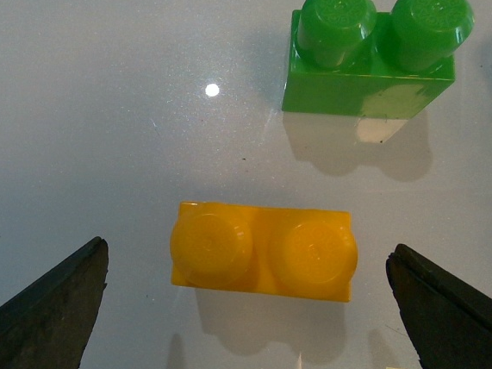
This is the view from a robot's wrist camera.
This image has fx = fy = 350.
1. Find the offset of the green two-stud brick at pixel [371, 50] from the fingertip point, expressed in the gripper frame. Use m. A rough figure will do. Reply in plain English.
In gripper coordinates, the offset from the fingertips to the green two-stud brick at pixel [371, 50] is 0.05 m right, 0.05 m up and 0.06 m forward.
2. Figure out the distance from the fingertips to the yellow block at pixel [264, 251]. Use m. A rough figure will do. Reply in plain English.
The straight-line distance between the gripper tips and the yellow block at pixel [264, 251] is 0.02 m.
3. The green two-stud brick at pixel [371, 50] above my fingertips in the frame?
Yes.
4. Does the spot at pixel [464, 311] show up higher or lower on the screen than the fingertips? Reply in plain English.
The spot at pixel [464, 311] is lower in the shot.
